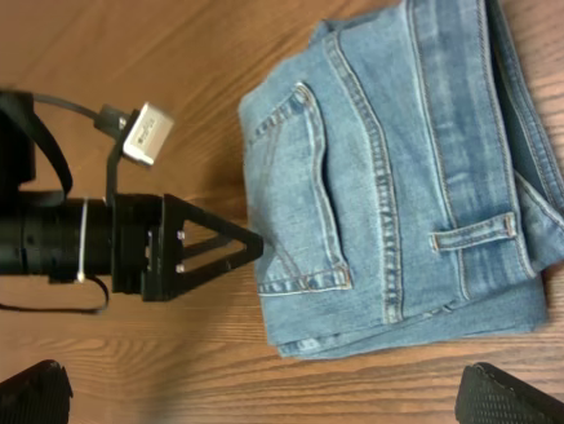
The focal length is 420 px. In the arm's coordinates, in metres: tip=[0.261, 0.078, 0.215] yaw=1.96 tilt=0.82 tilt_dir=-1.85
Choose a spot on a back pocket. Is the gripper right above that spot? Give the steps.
Back pocket: pixel (300, 265)
Where the gripper would land: (477, 304)
Gap right in the image ≈ -0.113 m
Gap up in the image ≈ 0.019 m
Image right, in the arm's axes = (cos(yaw), sin(yaw)) = (cos(1.96), sin(1.96)) = (-0.379, 0.925)
Image up, in the arm's axes = (-sin(yaw), cos(yaw)) = (-0.925, -0.379)
Move = gap right * image right + gap up * image up = -0.113 * (-0.379, 0.925) + 0.019 * (-0.925, -0.379) = (0.025, -0.112) m
Goal = tip + move = (0.261, 0.078) + (0.025, -0.112) = (0.286, -0.034) m
Distance to move = sqrt(0.025^2 + (-0.112)^2) = 0.115 m
Lined up (within 0.02 m)? 0.115 >= 0.02, so no
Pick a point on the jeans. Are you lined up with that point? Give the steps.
Jeans: pixel (412, 211)
Where the gripper would land: (477, 304)
Gap right in the image ≈ -0.035 m
Gap up in the image ≈ 0.054 m
Image right, in the arm's axes = (cos(yaw), sin(yaw)) = (cos(1.96), sin(1.96)) = (-0.379, 0.925)
Image up, in the arm's axes = (-sin(yaw), cos(yaw)) = (-0.925, -0.379)
Move = gap right * image right + gap up * image up = -0.035 * (-0.379, 0.925) + 0.054 * (-0.925, -0.379) = (-0.037, -0.053) m
Goal = tip + move = (0.261, 0.078) + (-0.037, -0.053) = (0.224, 0.025) m
Distance to move = sqrt((-0.037)^2 + (-0.053)^2) = 0.065 m
Lined up (within 0.02 m)? 0.065 >= 0.02, so no
